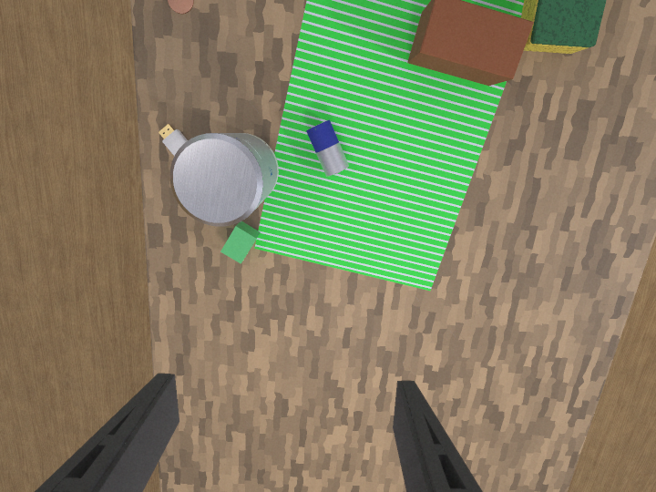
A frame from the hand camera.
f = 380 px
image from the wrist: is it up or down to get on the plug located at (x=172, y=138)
Up from the camera's view.

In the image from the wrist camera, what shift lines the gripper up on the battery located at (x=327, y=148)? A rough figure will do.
You'd go 10 millimetres right and 58 millimetres up.

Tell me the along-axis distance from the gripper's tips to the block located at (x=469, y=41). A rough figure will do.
Around 267 millimetres to go.

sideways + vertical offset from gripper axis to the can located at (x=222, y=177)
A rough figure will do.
Translate 72 millimetres left and 40 millimetres up.

